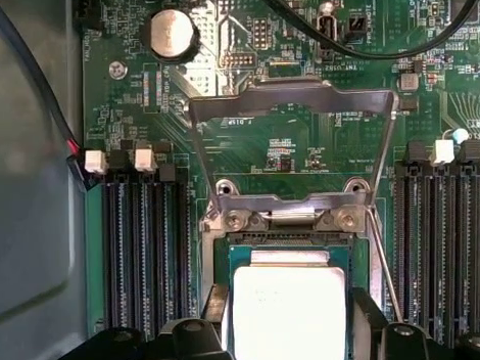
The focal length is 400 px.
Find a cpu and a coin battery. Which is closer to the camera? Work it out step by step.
Cpu: at (288, 323), depth ≈ 14.1 cm
Coin battery: at (170, 34), depth ≈ 16.9 cm
Compare the depths: 14.1 < 16.9
Closer to the camera: cpu
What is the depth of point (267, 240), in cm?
16.2
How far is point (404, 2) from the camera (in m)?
0.167
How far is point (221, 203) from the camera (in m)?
0.169
